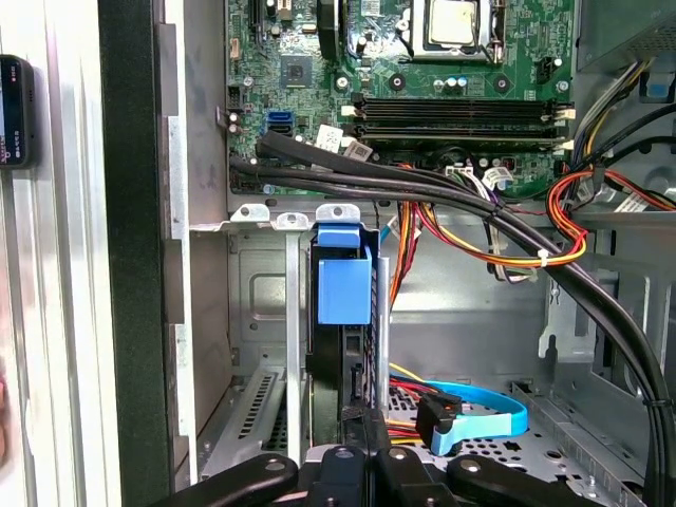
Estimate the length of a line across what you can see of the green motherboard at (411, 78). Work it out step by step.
Physical size ≈ 24.4 cm
Opposite edges: (227, 78), (570, 78)
Size in the image = 570 - 227 = 343 px
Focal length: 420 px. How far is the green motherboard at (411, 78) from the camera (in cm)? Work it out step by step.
Distance from the camera = focal length × physical size / size in the image = 420 × 24.4 / 343 = 29.9 cm
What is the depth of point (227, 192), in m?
0.304
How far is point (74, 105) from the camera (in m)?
0.310
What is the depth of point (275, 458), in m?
0.107
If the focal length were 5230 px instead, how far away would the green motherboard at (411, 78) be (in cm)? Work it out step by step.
Distance from the camera = focal length × physical size / size in the image = 5230 × 24.4 / 343 = 372.0 cm
